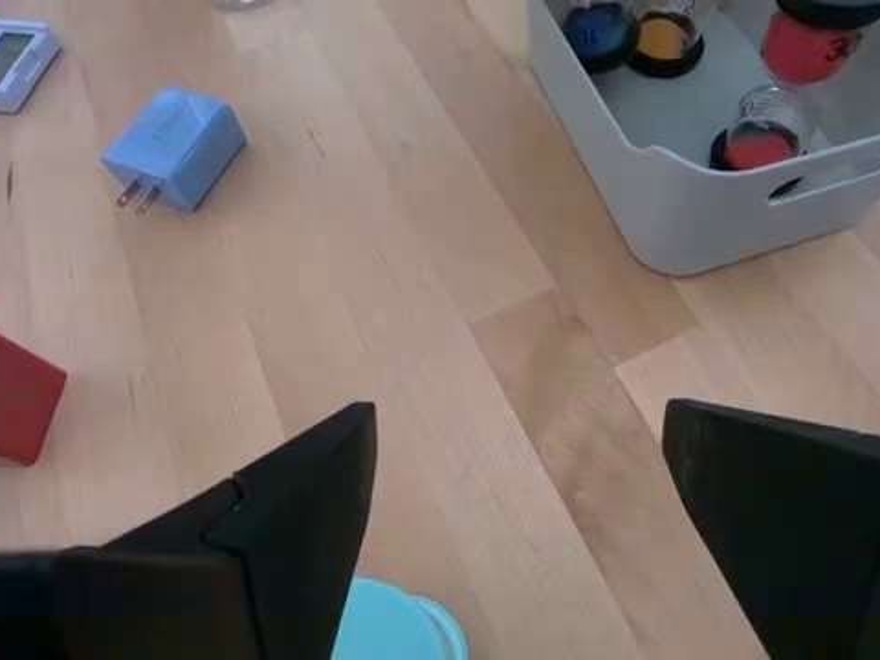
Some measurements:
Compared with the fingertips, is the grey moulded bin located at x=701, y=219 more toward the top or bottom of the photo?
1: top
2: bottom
1
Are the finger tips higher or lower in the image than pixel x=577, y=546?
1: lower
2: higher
2
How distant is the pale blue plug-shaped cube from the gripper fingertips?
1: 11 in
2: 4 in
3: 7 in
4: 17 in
1
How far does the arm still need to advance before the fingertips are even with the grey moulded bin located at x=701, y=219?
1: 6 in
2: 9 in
1
